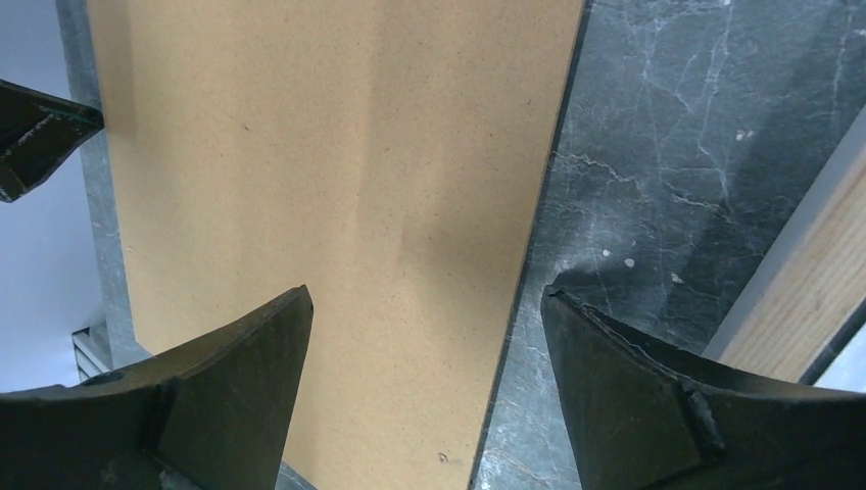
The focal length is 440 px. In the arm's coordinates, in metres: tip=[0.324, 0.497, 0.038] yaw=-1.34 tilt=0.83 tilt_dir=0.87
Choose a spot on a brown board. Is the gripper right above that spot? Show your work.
Brown board: at (332, 125)
Going straight down, the gripper lands at: (463, 275)
Gap right in the picture ≈ -0.064 m
Gap up in the picture ≈ 0.057 m
Picture right, in the arm's axes = (cos(yaw), sin(yaw)) = (cos(-1.34), sin(-1.34)) = (0.229, -0.973)
Picture up, in the arm's axes = (-sin(yaw), cos(yaw)) = (0.973, 0.229)
Move = gap right * picture right + gap up * picture up = -0.064 * (0.229, -0.973) + 0.057 * (0.973, 0.229) = (0.041, 0.075) m
Target = tip + move = (0.324, 0.497) + (0.041, 0.075) = (0.365, 0.572) m
Length of the move = sqrt(0.041^2 + 0.075^2) = 0.085 m
Lined up (within 0.02 m)? 0.085 >= 0.02, so no
